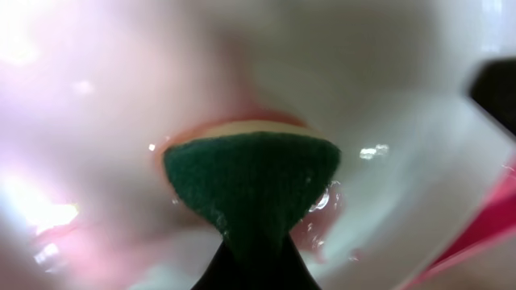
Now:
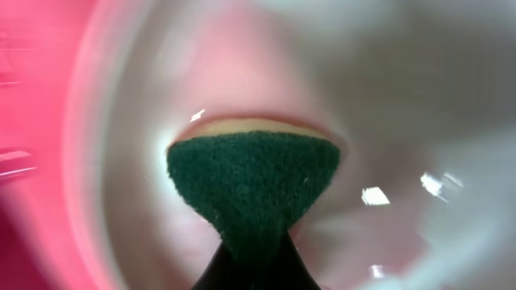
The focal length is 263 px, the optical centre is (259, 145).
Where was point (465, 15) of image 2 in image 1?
out of view
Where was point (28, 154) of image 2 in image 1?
out of view
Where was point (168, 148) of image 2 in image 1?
moved
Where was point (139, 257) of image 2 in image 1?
out of view
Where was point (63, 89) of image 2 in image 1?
out of view
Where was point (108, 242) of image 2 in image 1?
out of view
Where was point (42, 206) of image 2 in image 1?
out of view
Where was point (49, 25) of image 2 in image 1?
out of view
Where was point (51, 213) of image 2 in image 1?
out of view
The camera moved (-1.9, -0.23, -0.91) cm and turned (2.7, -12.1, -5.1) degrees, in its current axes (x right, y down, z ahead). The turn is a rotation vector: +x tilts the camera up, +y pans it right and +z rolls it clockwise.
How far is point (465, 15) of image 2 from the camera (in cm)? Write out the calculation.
In image 1: out of view, so can't triangulate
Depth ≈ 6.6 cm
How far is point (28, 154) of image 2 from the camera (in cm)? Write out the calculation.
In image 1: out of view, so can't triangulate
Depth ≈ 7.0 cm
